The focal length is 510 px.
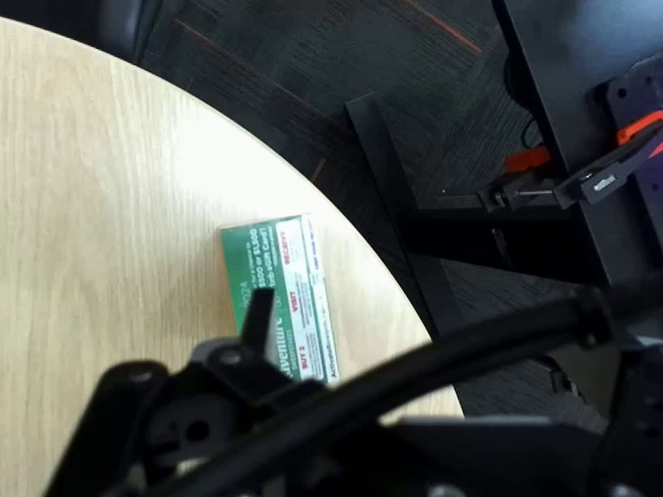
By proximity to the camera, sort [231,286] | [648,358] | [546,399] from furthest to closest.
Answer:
1. [546,399]
2. [231,286]
3. [648,358]

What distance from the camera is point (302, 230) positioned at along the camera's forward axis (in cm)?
27.4

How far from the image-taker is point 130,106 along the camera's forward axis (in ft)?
1.148

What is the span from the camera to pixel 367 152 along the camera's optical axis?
108.7 centimetres

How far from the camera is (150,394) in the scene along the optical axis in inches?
3.90

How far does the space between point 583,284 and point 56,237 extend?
20.49 inches

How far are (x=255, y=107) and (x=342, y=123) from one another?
197 mm

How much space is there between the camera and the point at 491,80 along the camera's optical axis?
1222 millimetres

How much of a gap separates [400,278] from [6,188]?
0.928 meters

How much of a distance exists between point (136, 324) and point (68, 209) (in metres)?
0.093

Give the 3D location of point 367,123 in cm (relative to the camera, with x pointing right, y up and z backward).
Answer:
(7.6, 27.0, -109.2)

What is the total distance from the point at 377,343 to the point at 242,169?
0.555 feet

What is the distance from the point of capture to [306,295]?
27.1 cm

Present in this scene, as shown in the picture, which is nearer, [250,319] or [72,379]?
[250,319]

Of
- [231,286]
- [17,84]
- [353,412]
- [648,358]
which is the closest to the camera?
[353,412]

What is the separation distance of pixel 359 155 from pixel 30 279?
880 mm

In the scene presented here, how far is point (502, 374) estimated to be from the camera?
1282mm

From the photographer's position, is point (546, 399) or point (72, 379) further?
point (546, 399)

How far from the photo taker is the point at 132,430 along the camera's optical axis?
8.9cm

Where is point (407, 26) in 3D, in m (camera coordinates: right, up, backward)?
(0.170, 0.502, -1.151)

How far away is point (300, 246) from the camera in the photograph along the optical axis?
0.273 meters

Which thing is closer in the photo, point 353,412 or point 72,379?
point 353,412

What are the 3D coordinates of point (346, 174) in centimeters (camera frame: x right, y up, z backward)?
(3.3, 16.6, -114.2)
